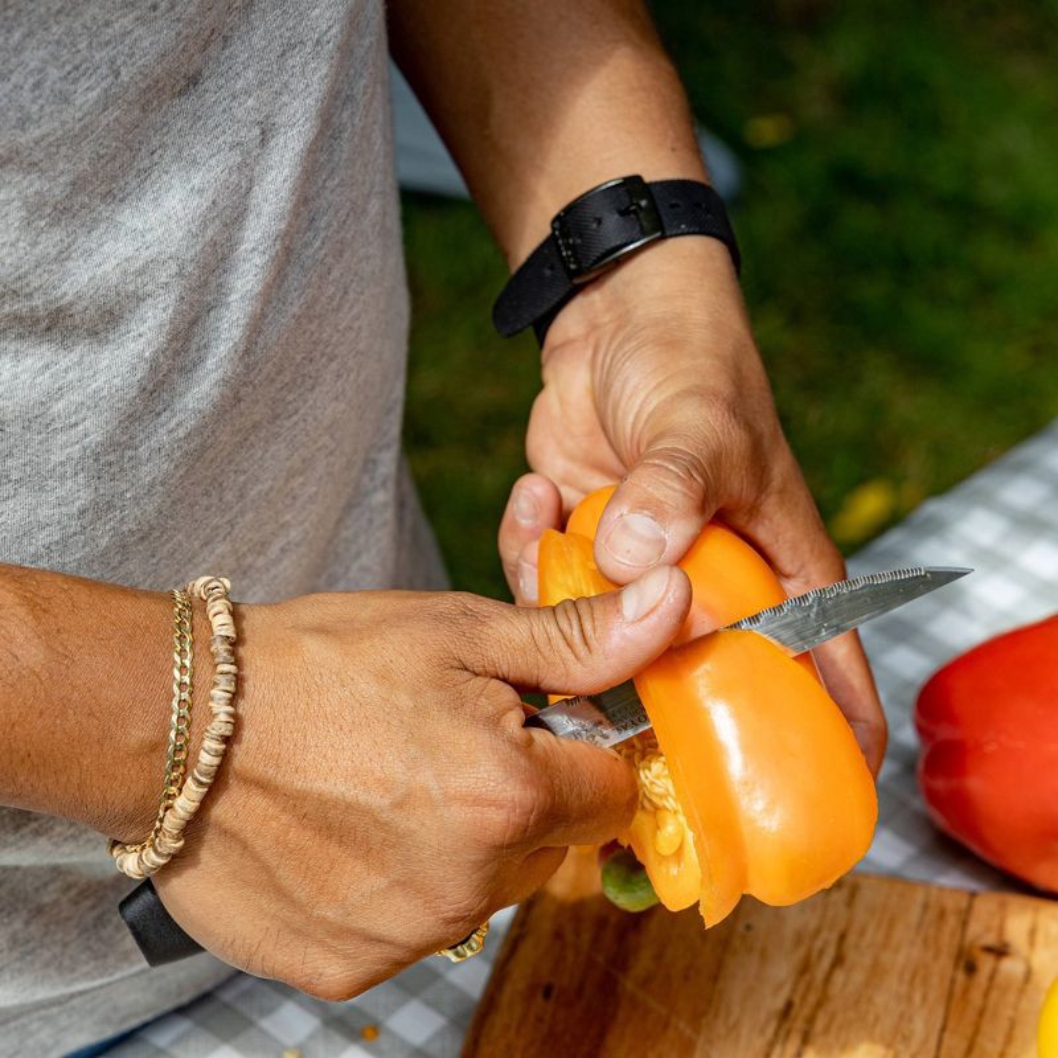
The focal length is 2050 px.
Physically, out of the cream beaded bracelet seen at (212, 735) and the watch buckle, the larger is the cream beaded bracelet.
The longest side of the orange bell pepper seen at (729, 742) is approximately four inches.
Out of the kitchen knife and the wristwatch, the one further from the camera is the wristwatch.
